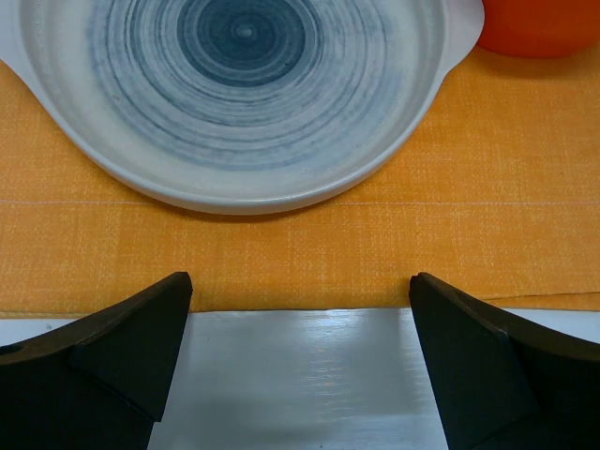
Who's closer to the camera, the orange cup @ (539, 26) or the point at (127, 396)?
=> The point at (127, 396).
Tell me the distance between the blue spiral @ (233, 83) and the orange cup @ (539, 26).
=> 5.8 inches.
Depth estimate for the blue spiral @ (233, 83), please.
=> 6.6 inches.
